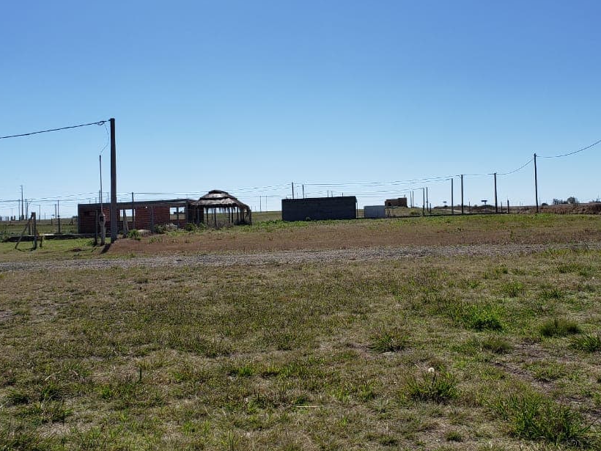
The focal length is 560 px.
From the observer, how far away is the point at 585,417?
13.8 feet

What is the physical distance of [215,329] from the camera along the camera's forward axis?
7.85m

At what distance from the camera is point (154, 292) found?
37.6ft

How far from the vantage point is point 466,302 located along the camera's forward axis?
8929 mm

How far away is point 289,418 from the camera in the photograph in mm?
4540

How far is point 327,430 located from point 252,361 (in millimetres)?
2137

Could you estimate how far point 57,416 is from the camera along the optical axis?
193 inches

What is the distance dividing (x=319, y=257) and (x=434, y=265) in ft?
16.0

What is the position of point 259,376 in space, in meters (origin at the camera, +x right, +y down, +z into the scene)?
(-0.39, 1.48, 5.73)

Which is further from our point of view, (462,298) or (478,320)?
(462,298)

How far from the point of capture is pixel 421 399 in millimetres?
4825

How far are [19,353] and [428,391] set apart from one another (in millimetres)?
4860

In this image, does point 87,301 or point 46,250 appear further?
point 46,250

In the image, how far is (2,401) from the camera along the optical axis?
5.39m

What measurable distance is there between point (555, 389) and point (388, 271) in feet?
27.1

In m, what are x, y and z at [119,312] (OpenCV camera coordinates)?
(-2.91, 1.38, 9.50)

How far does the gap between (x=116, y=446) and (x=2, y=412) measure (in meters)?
1.52

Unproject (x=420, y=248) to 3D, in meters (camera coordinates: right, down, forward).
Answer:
(4.39, 0.82, 20.31)

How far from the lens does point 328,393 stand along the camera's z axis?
16.7 feet

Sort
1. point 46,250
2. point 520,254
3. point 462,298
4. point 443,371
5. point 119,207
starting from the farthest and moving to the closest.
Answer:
point 119,207 > point 46,250 > point 520,254 > point 462,298 > point 443,371

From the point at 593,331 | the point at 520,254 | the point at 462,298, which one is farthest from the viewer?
the point at 520,254

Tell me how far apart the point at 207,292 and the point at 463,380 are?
6894 mm

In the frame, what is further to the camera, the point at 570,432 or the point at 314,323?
the point at 314,323
